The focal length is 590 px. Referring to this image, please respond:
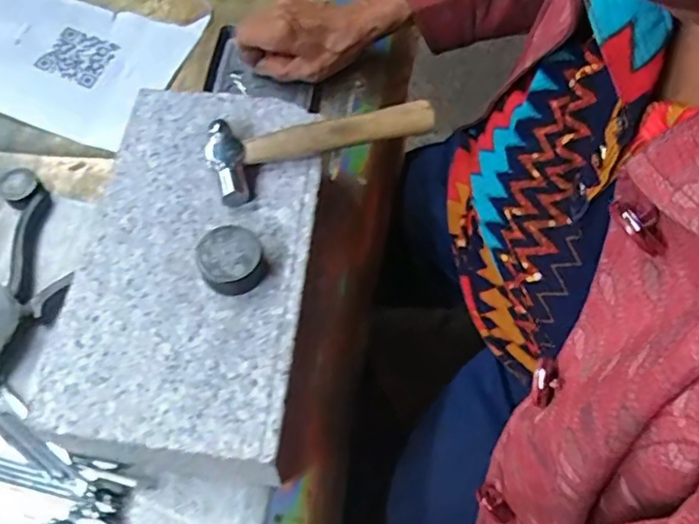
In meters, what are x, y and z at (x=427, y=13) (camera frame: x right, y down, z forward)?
(0.063, -0.202, 0.480)

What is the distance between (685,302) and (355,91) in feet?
1.217

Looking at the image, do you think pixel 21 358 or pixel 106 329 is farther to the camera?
pixel 21 358

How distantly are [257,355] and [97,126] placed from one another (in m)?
0.299

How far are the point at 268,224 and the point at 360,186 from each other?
13.9 centimetres

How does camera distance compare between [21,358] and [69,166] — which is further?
[69,166]

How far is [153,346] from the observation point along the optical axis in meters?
0.332

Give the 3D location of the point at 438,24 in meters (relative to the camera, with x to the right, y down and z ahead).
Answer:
(0.074, -0.199, 0.497)

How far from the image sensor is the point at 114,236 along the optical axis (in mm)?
363

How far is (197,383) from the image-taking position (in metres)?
0.324

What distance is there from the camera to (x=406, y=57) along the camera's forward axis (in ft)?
1.796

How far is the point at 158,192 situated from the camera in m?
0.380

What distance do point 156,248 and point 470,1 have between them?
0.312 m

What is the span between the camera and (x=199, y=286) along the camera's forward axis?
350 millimetres

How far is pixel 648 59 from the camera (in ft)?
0.749

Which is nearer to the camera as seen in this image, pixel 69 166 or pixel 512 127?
pixel 512 127

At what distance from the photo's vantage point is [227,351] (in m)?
0.332

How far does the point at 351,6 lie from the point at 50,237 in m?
0.307

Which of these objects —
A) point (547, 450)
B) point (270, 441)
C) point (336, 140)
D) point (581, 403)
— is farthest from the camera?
point (336, 140)

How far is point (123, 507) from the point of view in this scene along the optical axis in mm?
360

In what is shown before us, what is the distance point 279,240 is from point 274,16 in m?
0.222

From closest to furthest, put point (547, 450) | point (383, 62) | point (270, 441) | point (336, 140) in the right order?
point (547, 450) < point (270, 441) < point (336, 140) < point (383, 62)

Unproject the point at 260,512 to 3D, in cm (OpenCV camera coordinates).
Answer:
(-5.6, 15.8, 36.6)
